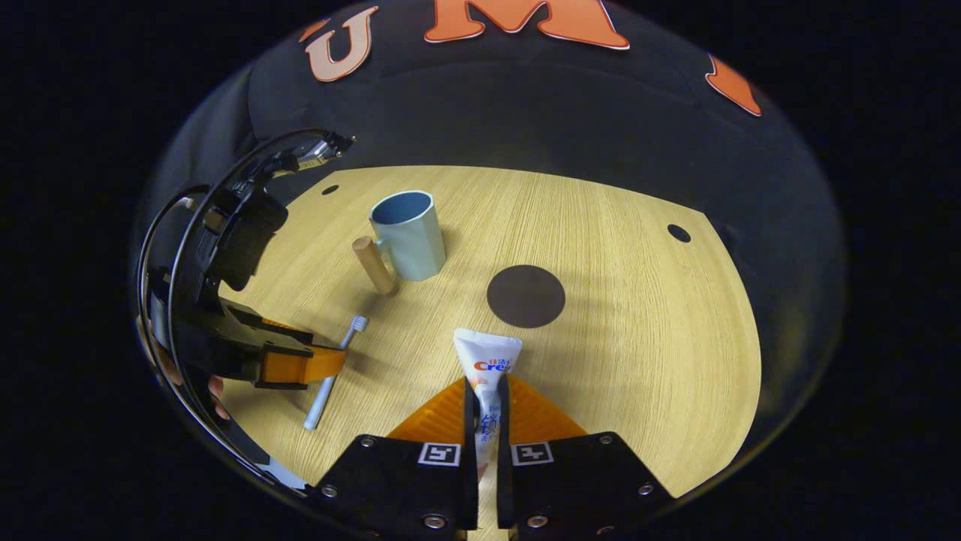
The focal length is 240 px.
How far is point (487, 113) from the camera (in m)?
0.356
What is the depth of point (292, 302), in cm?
24.5
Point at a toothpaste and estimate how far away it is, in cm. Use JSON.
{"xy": [489, 369], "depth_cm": 13.1}
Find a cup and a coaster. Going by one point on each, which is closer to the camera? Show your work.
Cup: pixel (410, 233), depth: about 21.3 cm
Coaster: pixel (526, 294), depth: about 24.3 cm
Depths: 21.3 < 24.3
Closer: cup
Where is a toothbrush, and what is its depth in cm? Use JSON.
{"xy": [320, 405], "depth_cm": 16.2}
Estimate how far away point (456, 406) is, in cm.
10.2
